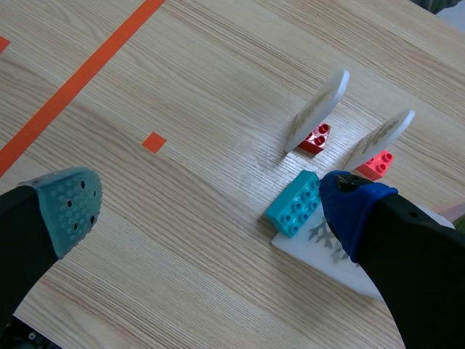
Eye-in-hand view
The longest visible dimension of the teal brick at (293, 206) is 6.8 centimetres.
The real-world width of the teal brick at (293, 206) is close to 3.7 centimetres.
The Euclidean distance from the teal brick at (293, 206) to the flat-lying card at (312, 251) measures 4.7 centimetres.
